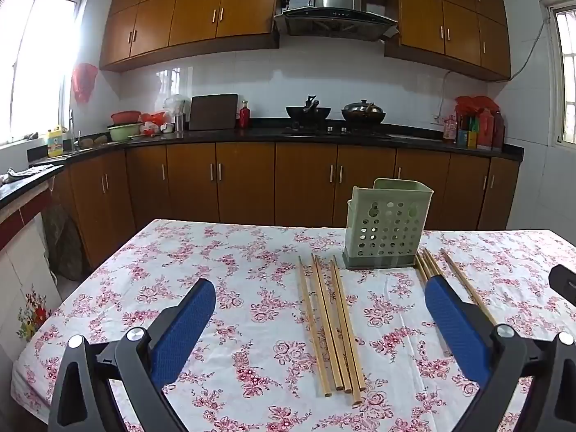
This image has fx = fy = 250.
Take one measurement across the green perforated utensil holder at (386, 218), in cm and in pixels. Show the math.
True size ~ 15.2 cm
Edge pixels: (383, 268), (392, 178)
Apparent size = sqrt((392 - 383)**2 + (268 - 178)**2) = 90 px
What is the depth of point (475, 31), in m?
1.378
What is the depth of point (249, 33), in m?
1.354
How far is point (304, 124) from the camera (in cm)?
163.9
